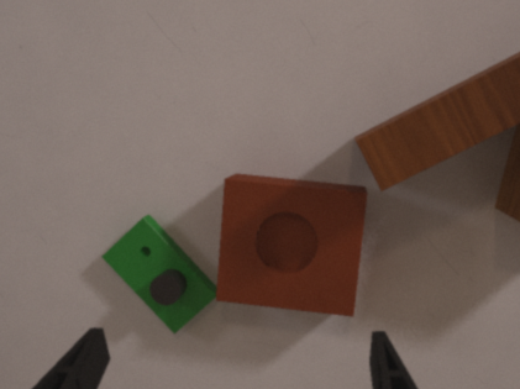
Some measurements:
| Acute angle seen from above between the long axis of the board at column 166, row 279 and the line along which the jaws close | 47° |
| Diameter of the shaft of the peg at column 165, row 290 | 2 centimeters |
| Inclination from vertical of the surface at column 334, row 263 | 90° |
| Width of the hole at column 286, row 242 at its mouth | 4 centimeters |
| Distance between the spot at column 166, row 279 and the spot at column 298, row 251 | 10 centimeters |
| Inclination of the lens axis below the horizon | 78° |
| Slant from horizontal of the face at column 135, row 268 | 0° |
